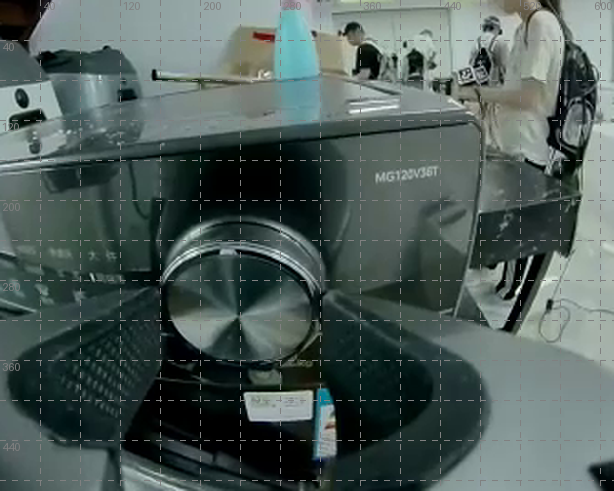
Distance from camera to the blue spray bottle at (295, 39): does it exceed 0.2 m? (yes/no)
Yes.
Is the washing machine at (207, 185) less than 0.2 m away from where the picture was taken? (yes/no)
Yes.
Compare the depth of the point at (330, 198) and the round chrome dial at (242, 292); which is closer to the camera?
round chrome dial at (242, 292)
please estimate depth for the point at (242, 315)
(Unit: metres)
0.099
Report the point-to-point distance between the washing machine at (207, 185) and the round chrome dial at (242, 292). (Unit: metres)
0.041
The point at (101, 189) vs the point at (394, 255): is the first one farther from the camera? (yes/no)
No.
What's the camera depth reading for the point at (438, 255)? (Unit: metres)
0.129
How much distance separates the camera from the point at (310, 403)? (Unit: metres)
0.167
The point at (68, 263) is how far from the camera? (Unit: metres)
0.106
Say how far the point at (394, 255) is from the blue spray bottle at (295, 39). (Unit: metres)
0.440
